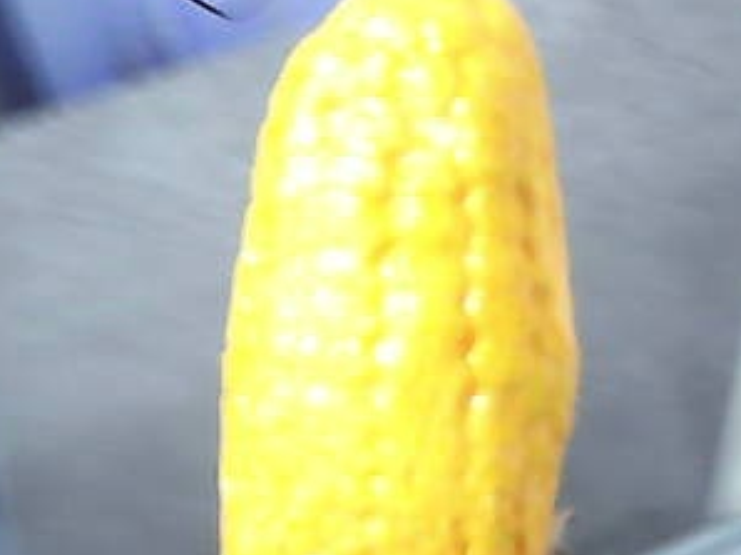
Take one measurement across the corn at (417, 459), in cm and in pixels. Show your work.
Actual size: about 3.1 cm
Endpoints: (222, 459), (560, 459)
Size in the image = 560 - 222 = 338 px
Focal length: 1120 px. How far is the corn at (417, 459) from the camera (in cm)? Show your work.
Depth = focal length * actual size / size in the image = 1120 * 3.1 / 338 = 10.3 cm
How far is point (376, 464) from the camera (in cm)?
9.6
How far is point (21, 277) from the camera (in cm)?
59.5
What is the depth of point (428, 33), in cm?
10.1
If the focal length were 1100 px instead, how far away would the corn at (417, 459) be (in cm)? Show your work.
Depth = focal length * actual size / size in the image = 1100 * 3.1 / 338 = 10.1 cm
